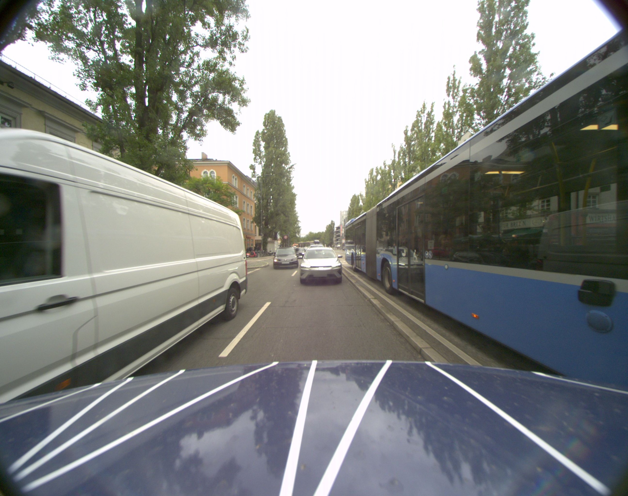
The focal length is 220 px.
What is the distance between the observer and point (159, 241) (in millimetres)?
2763

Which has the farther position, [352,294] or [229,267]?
[352,294]

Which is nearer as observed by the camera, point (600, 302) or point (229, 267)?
point (600, 302)

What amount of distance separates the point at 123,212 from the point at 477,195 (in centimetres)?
629

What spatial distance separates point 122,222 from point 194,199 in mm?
39954

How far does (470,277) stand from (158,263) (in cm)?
395

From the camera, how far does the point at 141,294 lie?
2378mm

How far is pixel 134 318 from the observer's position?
2260mm

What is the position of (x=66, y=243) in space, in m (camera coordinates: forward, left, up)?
(1.75, 1.97, 0.06)

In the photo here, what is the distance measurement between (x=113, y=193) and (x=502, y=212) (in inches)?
280

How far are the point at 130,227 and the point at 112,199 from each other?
0.32 metres

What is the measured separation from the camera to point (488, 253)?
5476 mm

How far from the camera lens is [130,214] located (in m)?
2.39

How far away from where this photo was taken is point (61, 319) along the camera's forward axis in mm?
1635

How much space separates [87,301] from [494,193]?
257 inches

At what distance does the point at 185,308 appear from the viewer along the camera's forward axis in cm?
316

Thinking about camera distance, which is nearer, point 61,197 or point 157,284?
point 61,197

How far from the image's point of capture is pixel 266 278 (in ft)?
39.5

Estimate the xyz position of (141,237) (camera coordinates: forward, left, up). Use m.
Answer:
(2.50, 1.97, 0.14)

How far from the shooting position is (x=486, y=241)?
216 inches

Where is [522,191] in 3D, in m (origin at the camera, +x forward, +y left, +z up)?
(3.03, -2.85, 0.81)

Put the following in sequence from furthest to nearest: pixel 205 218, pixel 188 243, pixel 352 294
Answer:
pixel 352 294, pixel 205 218, pixel 188 243

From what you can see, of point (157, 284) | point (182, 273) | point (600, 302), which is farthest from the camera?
point (182, 273)
